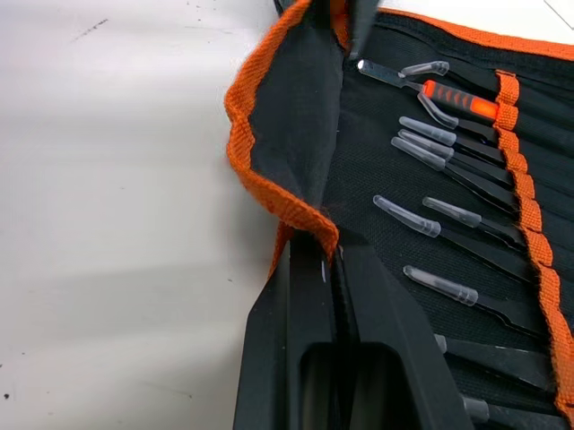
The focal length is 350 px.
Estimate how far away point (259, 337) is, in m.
0.062
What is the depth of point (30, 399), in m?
0.080
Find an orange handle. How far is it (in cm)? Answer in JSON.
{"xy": [439, 93], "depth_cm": 15.8}
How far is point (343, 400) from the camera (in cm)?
6.2
